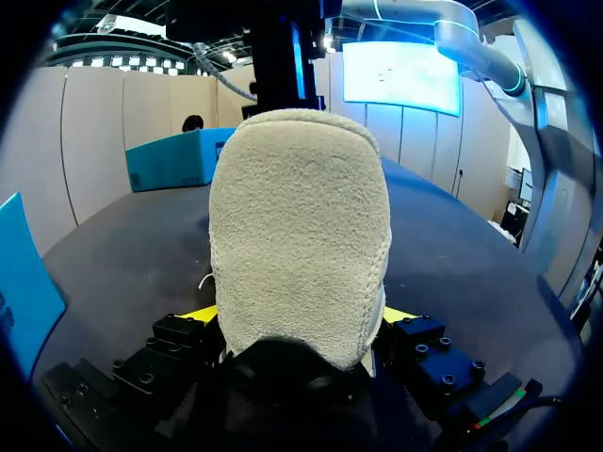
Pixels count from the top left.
> What's the distance from my viewpoint to point <210, 88>?
(A) 424cm
(B) 213cm
(B)
> Who's farther from the camera here, point <422, 282> or point <185, 141>?
(A) point <185, 141>
(B) point <422, 282>
(A)
> How much farther away does point <179, 130> sit than point <203, 281>?
(A) 331cm
(B) 601cm
(C) 183cm
(C)
> Under 30cm from the camera, point <425, 249>?
(A) No
(B) Yes
(B)
> How far off is point <137, 265> from whoever took this picture?
(A) 17cm
(B) 44cm
(C) 27cm
(A)
> What distance separates point <422, 282> from point <210, 88>?
(A) 193cm
(B) 320cm
(B)
> How far do you reckon point <203, 281> is from point <425, 249>?
(A) 24cm
(B) 13cm
(A)
